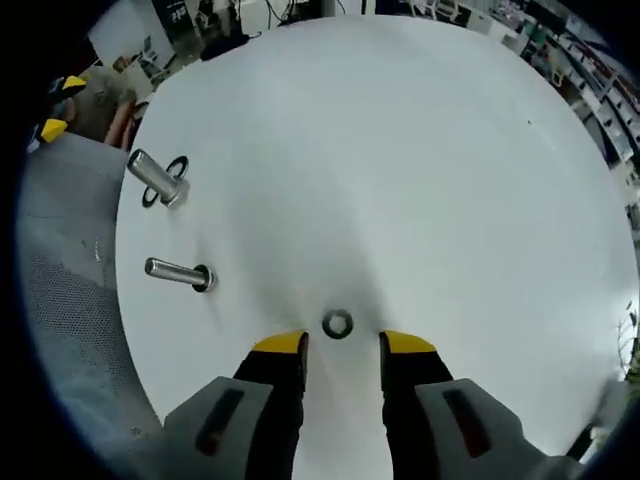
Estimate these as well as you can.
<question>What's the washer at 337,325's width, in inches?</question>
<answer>0.8 in</answer>
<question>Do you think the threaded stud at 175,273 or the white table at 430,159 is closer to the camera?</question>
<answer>the threaded stud</answer>
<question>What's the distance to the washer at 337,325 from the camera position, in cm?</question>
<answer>12.6 cm</answer>
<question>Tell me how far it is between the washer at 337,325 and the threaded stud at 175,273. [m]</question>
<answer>0.102 m</answer>
